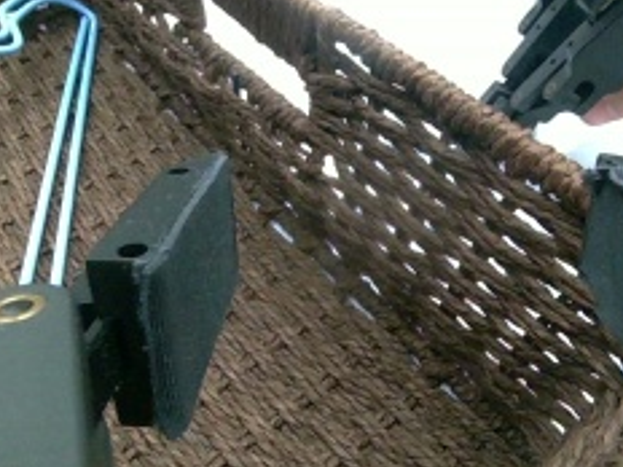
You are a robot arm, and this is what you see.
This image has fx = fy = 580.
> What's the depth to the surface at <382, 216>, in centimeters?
~20.6 centimeters
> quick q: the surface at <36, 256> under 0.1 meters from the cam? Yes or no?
no
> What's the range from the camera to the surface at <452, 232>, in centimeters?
~18.2 centimeters
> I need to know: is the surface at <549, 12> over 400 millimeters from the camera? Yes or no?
no
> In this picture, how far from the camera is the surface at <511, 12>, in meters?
~0.399 meters
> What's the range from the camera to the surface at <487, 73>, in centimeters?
~35.5 centimeters
